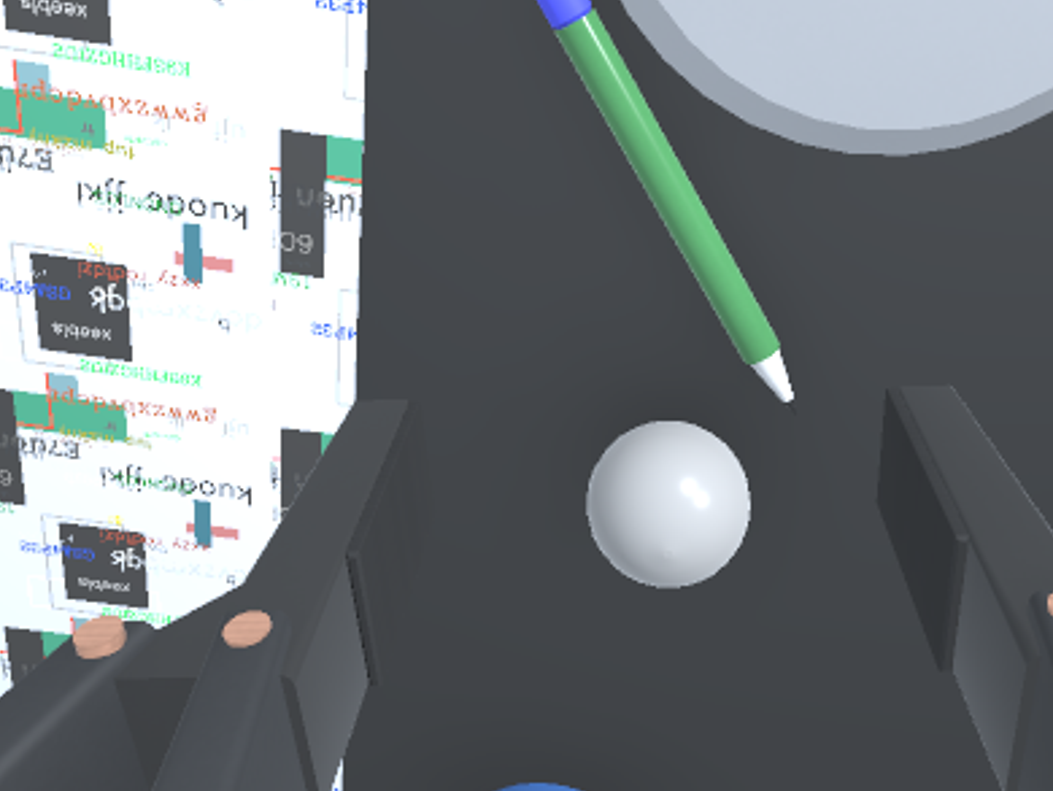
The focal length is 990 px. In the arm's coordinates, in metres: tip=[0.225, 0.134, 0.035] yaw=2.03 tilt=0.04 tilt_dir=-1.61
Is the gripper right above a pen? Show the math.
Pen: at (660, 171)
Where the gripper would land: (662, 245)
Offset right in the picture ≈ 0.000 m
Offset up in the picture ≈ 0.021 m
Picture right, in the arm's axes = (cos(yaw), sin(yaw)) = (cos(2.03), sin(2.03)) = (-0.443, 0.896)
Picture up, in the arm's axes = (-sin(yaw), cos(yaw)) = (-0.896, -0.443)
Move = offset right · picture right + offset up · picture up = 0.000 · (-0.443, 0.896) + 0.021 · (-0.896, -0.443) = (-0.019, -0.009) m
Target = tip + move = (0.225, 0.134) + (-0.019, -0.009) = (0.206, 0.125) m
Distance to move = √((-0.019)² + (-0.009)²) = 0.021 m
Lined up (within 0.02 m)? 0.021 ≥ 0.02, so no
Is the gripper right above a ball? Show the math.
Ball: at (668, 503)
Where the gripper would land: (662, 245)
Offset right in the picture ≈ 0.001 m
Offset up in the picture ≈ -0.050 m
Picture right, in the arm's axes = (cos(yaw), sin(yaw)) = (cos(2.03), sin(2.03)) = (-0.443, 0.896)
Picture up, in the arm's axes = (-sin(yaw), cos(yaw)) = (-0.896, -0.443)
Move = offset right · picture right + offset up · picture up = 0.001 · (-0.443, 0.896) + (-0.050) · (-0.896, -0.443) = (0.044, 0.023) m
Target = tip + move = (0.225, 0.134) + (0.044, 0.023) = (0.269, 0.157) m
Distance to move = √(0.044² + 0.023²) = 0.050 m
Lined up (within 0.02 m)? 0.050 ≥ 0.02, so no
